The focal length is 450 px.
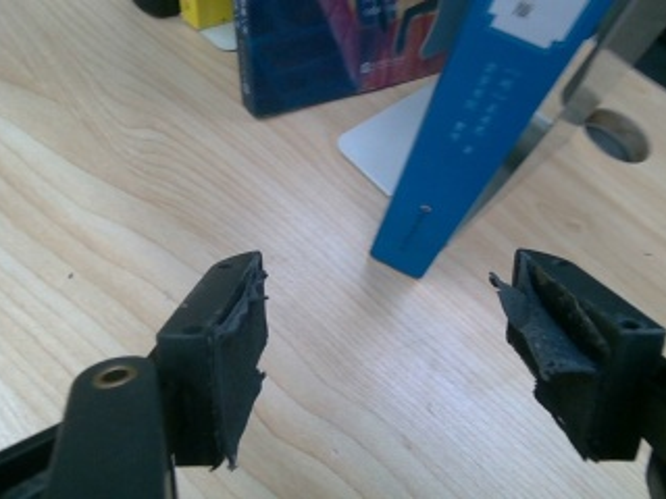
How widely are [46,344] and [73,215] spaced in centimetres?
5.8

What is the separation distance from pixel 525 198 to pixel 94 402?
0.792ft

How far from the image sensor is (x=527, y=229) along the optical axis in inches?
9.44

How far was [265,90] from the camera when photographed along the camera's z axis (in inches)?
9.28

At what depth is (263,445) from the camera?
167mm

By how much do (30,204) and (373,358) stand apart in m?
0.162

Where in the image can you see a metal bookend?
[400, 142]

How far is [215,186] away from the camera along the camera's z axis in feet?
0.725

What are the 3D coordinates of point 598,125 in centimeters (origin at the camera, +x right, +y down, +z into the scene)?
(18.0, -8.4, 29.7)

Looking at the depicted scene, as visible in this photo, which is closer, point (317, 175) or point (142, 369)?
point (142, 369)

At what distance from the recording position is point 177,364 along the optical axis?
69 millimetres

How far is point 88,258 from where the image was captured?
0.192 meters

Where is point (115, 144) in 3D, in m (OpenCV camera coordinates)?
(-0.105, -0.051, 0.223)

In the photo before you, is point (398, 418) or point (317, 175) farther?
point (317, 175)

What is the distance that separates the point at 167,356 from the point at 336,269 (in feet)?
0.469

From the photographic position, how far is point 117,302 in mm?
185

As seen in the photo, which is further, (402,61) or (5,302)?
(402,61)

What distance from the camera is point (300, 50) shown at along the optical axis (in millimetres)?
232
